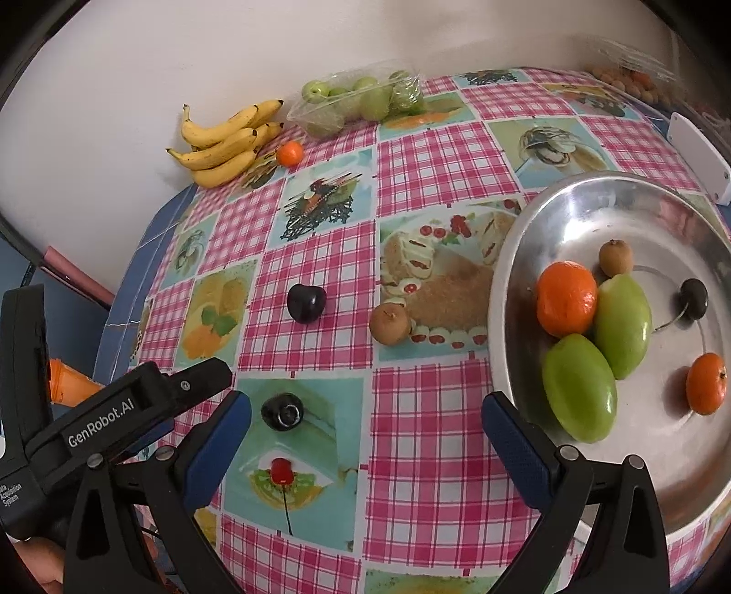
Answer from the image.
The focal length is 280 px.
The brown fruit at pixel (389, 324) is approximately 0.02 meters in width.
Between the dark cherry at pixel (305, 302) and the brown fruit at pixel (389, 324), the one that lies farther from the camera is the dark cherry.
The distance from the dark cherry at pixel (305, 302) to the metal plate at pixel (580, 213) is 0.20 meters.
